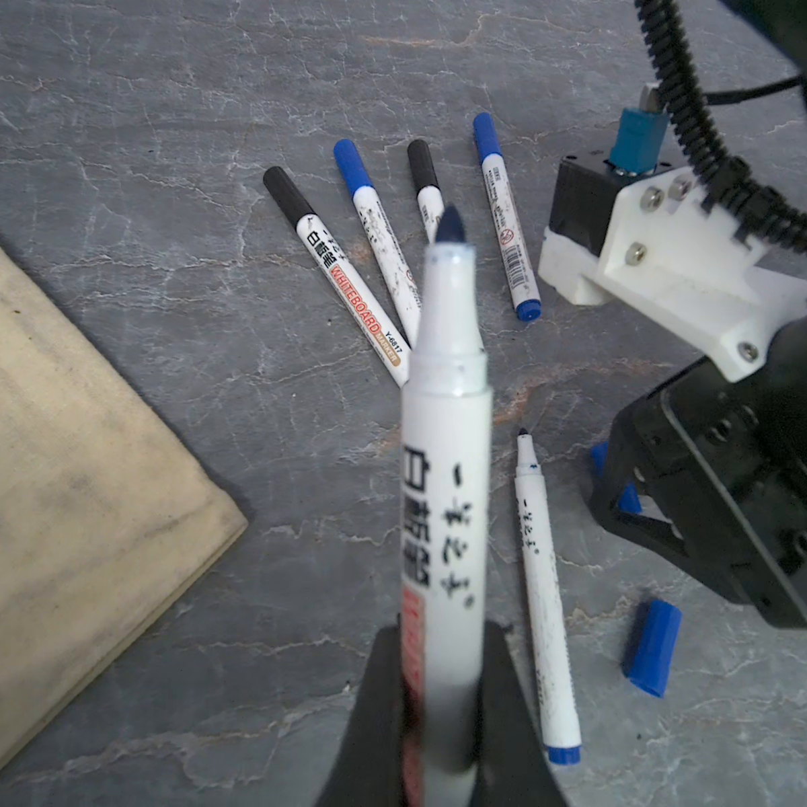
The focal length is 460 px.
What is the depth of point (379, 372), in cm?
22.3
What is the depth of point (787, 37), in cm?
8.0
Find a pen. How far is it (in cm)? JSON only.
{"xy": [444, 393], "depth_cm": 6.3}
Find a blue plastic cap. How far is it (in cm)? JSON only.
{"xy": [484, 127], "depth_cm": 28.6}
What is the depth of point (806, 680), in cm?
21.0
